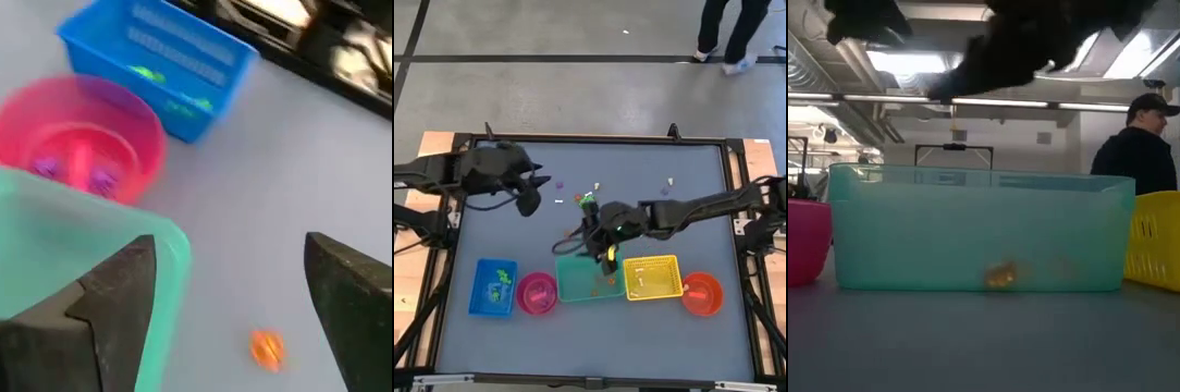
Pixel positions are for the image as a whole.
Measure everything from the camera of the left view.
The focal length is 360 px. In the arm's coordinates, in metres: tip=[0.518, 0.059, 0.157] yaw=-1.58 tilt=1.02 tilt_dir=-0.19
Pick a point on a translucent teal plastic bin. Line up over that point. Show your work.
Translucent teal plastic bin: at (11, 251)
Spot straight below the gripper: (144, 360)
Error right in the picture ≈ -0.099 m
Error up in the picture ≈ 0.063 m
Picture right, in the arm's axes = (cos(yaw), sin(yaw)) = (cos(-1.58), sin(-1.58)) = (-0.009, -1.000)
Picture up, in the arm's axes = (-sin(yaw), cos(yaw)) = (1.000, -0.009)
Move = error right × picture right + error up × picture up = -0.099 × (-0.009, -1.000) + 0.063 × (1.000, -0.009) = (0.064, 0.098) m
New position = tip + move = (0.518, 0.059) + (0.064, 0.098) = (0.582, 0.157) m
Distance to move = √(0.064² + 0.098²) = 0.117 m
Lined up before moving (within 0.02 m)? 0.117 ≥ 0.02, so no
